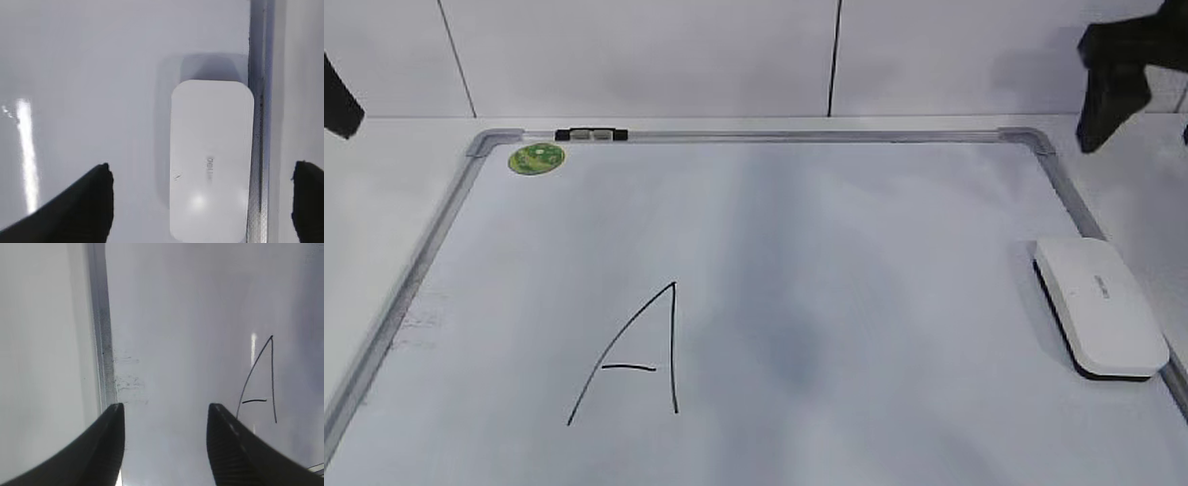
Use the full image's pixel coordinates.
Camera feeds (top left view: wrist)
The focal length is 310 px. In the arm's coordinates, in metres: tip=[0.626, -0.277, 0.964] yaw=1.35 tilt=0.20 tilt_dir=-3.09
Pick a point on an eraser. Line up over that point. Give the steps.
Eraser: at (209, 160)
Going straight down, the gripper lands at: (206, 114)
Error right in the image ≈ 0.002 m
Error up in the image ≈ -0.036 m
Image right, in the arm's axes = (cos(yaw), sin(yaw)) = (cos(1.35), sin(1.35)) = (0.219, 0.976)
Image up, in the arm's axes = (-sin(yaw), cos(yaw)) = (-0.976, 0.219)
Move = error right · image right + error up · image up = 0.002 · (0.219, 0.976) + (-0.036) · (-0.976, 0.219) = (0.036, -0.006) m
New position = tip + move = (0.626, -0.277) + (0.036, -0.006) = (0.662, -0.283) m
Distance to move = √(0.036² + (-0.006)²) = 0.036 m
Lined up already (within 0.02 m)? 0.036 ≥ 0.02, so no
